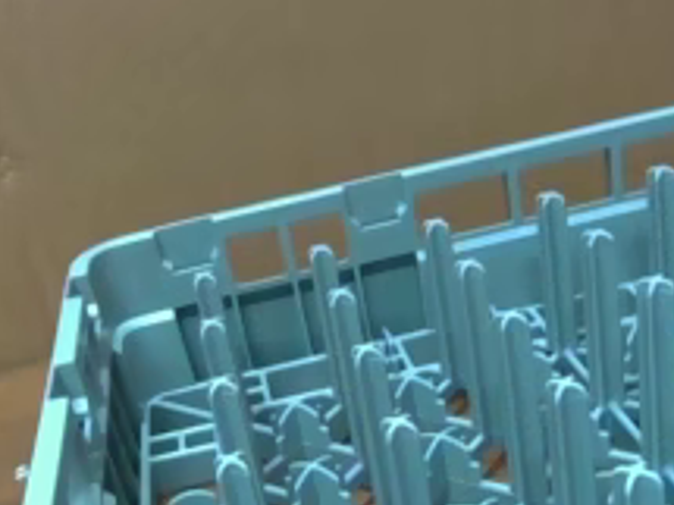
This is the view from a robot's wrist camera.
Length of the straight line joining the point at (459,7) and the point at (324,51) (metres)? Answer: 0.078 m.
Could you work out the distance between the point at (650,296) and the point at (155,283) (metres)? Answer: 0.235 m.
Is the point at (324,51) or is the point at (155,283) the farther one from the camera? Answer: The point at (324,51).
